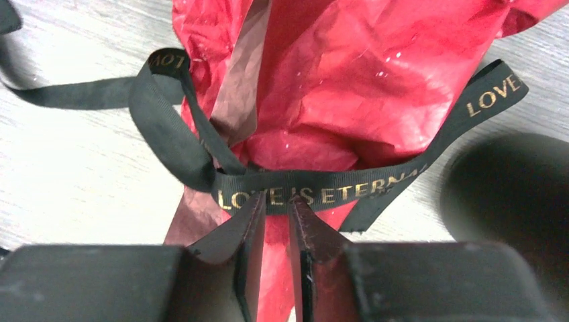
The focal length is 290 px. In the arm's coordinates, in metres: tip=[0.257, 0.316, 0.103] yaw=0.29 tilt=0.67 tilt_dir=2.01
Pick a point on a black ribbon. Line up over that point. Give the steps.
Black ribbon: pixel (323, 194)
Where the gripper would land: (275, 199)
Gap right in the picture ≈ 0.024 m
Gap up in the picture ≈ 0.003 m
Picture right, in the arm's axes = (cos(yaw), sin(yaw)) = (cos(0.29), sin(0.29)) = (0.958, 0.286)
Picture up, in the arm's axes = (-sin(yaw), cos(yaw)) = (-0.286, 0.958)
Move = gap right * picture right + gap up * picture up = 0.024 * (0.958, 0.286) + 0.003 * (-0.286, 0.958) = (0.022, 0.010) m
Goal = tip + move = (0.257, 0.316) + (0.022, 0.010) = (0.279, 0.326) m
Length of the move = sqrt(0.022^2 + 0.010^2) = 0.024 m
Lined up before moving (within 0.02 m)? 0.024 >= 0.02, so no
